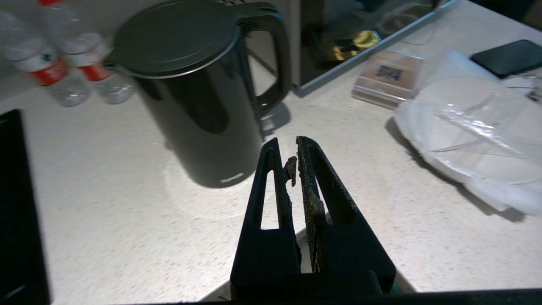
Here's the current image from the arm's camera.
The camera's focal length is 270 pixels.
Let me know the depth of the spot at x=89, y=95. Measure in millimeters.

542 mm.

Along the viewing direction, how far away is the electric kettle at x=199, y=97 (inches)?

Its depth is about 10.3 in.

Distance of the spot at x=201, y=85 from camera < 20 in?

Yes

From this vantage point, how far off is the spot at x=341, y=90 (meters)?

Around 0.511 m.

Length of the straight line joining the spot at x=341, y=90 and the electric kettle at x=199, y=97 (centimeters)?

That's roughly 32.5 cm.

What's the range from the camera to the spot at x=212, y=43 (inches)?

Roughly 9.7 in.

